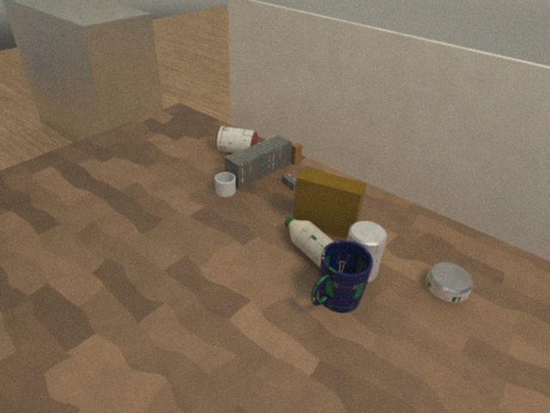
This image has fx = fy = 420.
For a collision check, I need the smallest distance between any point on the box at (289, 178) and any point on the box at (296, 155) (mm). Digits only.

82

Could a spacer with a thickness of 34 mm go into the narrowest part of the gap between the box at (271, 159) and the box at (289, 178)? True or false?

true

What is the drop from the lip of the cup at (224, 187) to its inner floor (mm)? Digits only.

38

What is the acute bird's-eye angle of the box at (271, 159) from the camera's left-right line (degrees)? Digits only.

44

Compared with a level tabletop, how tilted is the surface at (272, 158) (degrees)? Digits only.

90

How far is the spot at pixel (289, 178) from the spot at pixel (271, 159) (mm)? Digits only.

79

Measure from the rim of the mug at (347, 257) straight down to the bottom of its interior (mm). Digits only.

105

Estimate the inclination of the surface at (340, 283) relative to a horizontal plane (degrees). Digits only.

89

